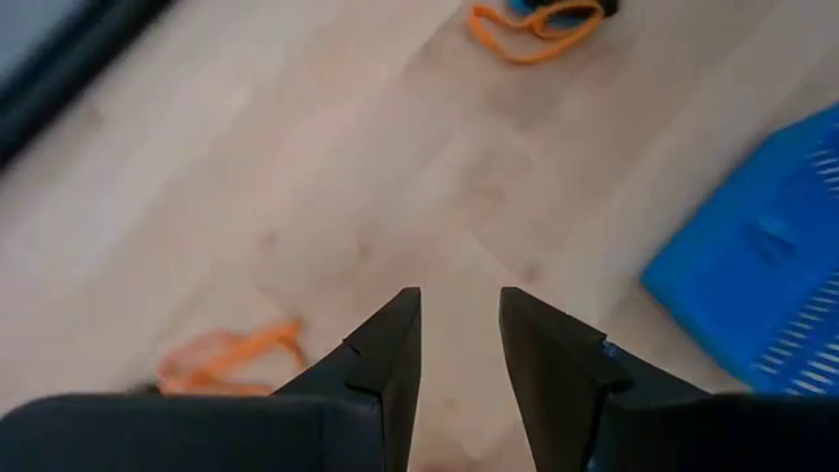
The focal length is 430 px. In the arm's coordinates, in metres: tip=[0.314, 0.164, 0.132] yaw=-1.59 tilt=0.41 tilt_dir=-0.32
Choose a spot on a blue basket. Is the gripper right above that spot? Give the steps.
Blue basket: at (741, 275)
Going straight down, the gripper lands at: (410, 283)
Gap right in the picture ≈ 0.207 m
Gap up in the picture ≈ 0.003 m
Picture right, in the arm's axes = (cos(yaw), sin(yaw)) = (cos(-1.59), sin(-1.59)) = (-0.019, -1.000)
Picture up, in the arm's axes = (-sin(yaw), cos(yaw)) = (1.000, -0.019)
Move = gap right × picture right + gap up × picture up = 0.207 × (-0.019, -1.000) + 0.003 × (1.000, -0.019) = (-0.001, -0.207) m
Goal = tip + move = (0.314, 0.164) + (-0.001, -0.207) = (0.313, -0.043) m
Length of the move = √((-0.001)² + (-0.207)²) = 0.207 m
Lined up (within 0.02 m)? 0.207 ≥ 0.02, so no
